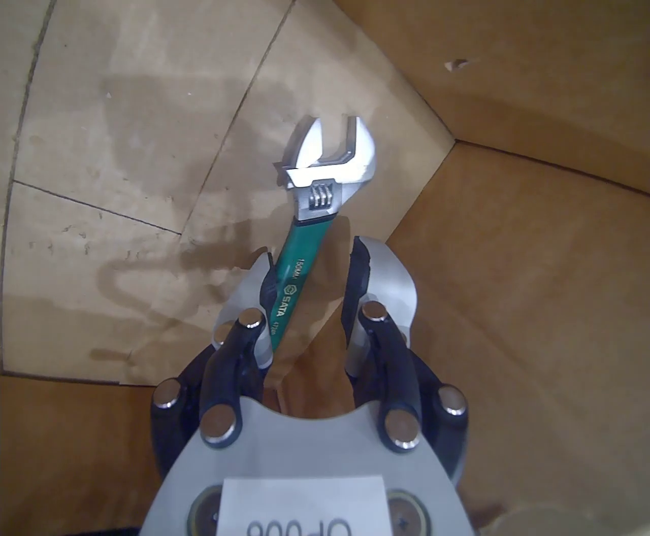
Q1. I want to know how far the box floor at pixel column 127, row 151 is from the camera. Measure in centimeters. Number only.
A1. 9.7

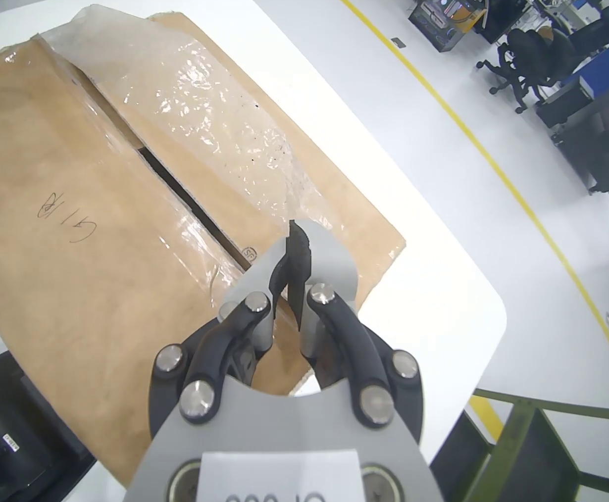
Q2. I want to know how far pixel column 329, row 324 is from the camera. Measure in centimeters. Number only.
A2. 7.8

